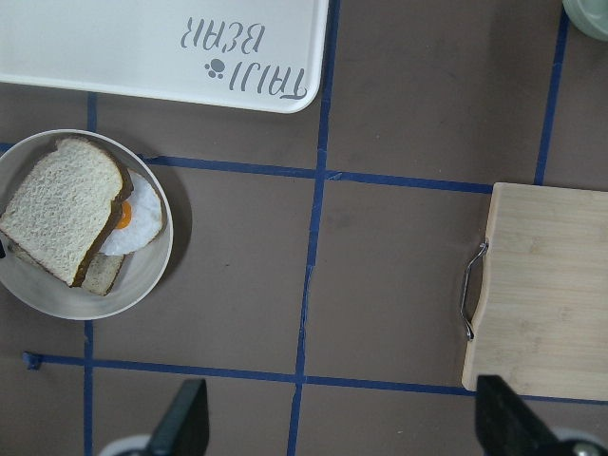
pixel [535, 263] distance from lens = 47 centimeters.
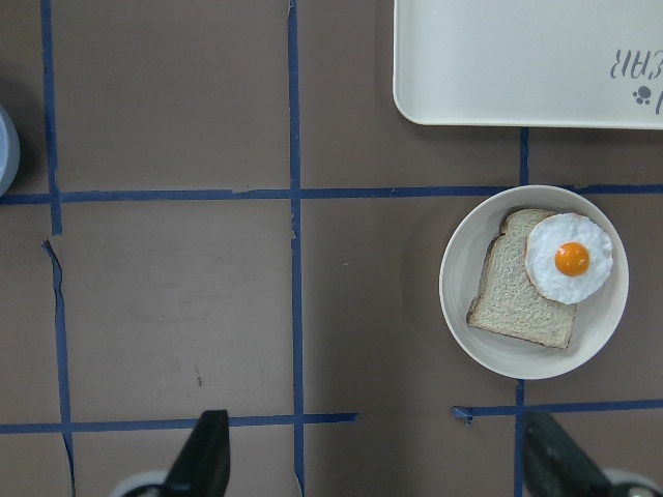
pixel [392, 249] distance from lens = 50 centimeters.
